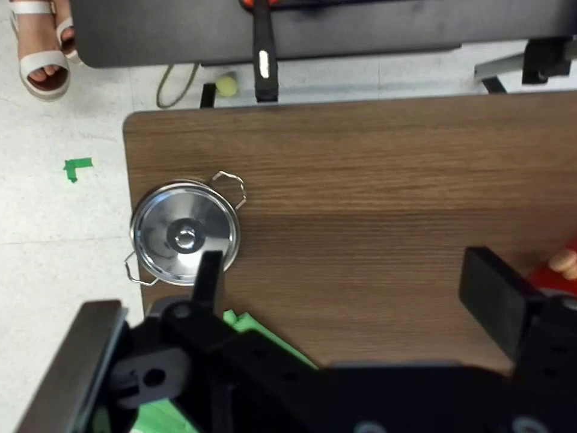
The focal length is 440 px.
brown wood-grain table pixel: (368, 180)
estimated depth of point (350, 121) (centimeters): 42.2
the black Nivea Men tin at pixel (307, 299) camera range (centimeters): not found
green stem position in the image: not found
